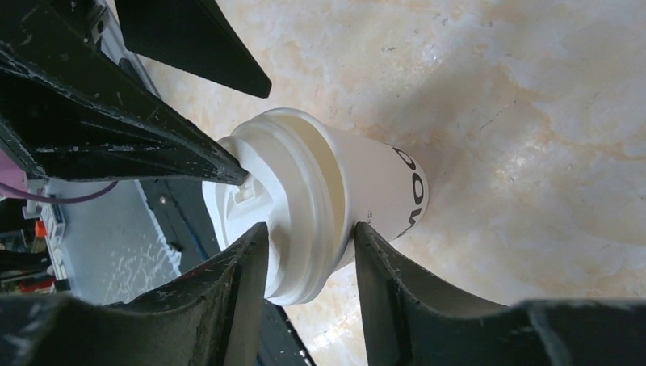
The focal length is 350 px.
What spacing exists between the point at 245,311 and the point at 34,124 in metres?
0.103

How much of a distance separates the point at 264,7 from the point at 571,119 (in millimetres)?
268

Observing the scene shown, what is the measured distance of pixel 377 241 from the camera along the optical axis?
0.118m

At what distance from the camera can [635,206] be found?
16.7 centimetres

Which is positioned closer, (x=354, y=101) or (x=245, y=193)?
(x=245, y=193)

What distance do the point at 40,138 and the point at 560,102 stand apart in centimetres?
23.8

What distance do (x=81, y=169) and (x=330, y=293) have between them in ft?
0.671

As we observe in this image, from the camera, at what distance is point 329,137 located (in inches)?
5.80

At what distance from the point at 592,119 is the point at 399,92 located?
111 mm

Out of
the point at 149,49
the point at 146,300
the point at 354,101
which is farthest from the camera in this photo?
the point at 354,101

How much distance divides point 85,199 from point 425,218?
42.8cm

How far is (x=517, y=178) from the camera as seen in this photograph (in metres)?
0.199

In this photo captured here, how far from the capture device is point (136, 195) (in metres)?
0.497

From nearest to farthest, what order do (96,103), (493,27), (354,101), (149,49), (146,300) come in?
(146,300)
(96,103)
(149,49)
(493,27)
(354,101)

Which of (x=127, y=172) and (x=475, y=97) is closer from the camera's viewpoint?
(x=127, y=172)

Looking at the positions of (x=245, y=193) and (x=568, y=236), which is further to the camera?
(x=568, y=236)

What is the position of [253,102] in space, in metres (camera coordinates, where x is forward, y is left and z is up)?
(0.340, 0.067, 0.079)

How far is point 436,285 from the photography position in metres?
0.084

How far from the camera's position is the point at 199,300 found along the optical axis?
7.0 cm

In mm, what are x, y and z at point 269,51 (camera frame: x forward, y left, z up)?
(323, 50, 122)

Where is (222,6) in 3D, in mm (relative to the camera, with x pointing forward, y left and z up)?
(366, 107, 187)

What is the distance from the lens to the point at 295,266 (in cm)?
13.6

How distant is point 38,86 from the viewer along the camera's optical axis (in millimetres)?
115
